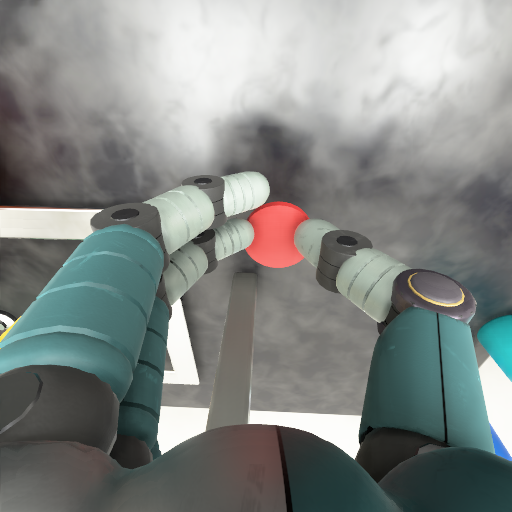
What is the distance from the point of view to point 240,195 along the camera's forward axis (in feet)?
0.520

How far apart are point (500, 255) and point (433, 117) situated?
19.2cm

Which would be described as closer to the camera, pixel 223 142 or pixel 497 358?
pixel 223 142

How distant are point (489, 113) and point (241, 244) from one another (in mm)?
237

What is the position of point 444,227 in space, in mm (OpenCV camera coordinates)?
(205, -31, 278)

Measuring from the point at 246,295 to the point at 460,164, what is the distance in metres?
0.246

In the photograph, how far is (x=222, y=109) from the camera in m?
0.222

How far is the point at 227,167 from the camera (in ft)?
0.823

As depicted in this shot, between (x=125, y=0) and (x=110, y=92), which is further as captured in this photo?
(x=110, y=92)

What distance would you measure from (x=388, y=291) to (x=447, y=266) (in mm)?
240

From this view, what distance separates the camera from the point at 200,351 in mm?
428

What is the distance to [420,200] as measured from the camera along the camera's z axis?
10.31 inches

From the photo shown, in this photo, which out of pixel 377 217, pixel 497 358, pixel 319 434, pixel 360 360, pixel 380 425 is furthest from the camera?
pixel 319 434

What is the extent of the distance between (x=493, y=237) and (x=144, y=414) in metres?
0.366

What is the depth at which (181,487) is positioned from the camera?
33 mm

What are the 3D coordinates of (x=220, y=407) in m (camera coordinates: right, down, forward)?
(-0.027, 0.113, 0.191)

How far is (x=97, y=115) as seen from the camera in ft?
0.752

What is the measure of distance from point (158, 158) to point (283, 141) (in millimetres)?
121

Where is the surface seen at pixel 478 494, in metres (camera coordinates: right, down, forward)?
(0.038, 0.041, 0.044)

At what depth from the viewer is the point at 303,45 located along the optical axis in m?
0.195

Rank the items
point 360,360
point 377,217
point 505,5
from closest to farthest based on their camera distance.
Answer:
point 505,5 < point 377,217 < point 360,360

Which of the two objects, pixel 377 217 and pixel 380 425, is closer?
pixel 380 425

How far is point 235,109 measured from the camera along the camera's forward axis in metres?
0.222
